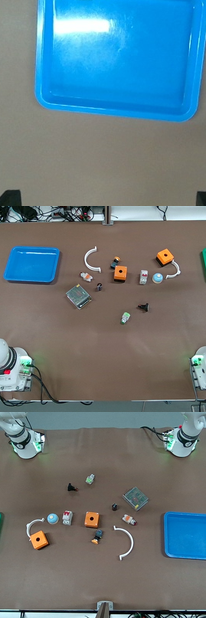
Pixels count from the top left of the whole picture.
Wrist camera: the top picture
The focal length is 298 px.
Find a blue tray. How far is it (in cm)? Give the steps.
Pixel: (42, 47)
Edge pixels: (37, 41), (203, 56)
Size in the image = sqrt((203 - 37)^2 + (56 - 41)^2) = 167 px
Actual size ≈ 33.3 cm
Depth = focal length * actual size / size in the image = 298 * 33.3 / 167 = 59.4 cm
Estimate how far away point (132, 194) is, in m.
0.67
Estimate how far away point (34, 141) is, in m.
0.66
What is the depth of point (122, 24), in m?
0.61
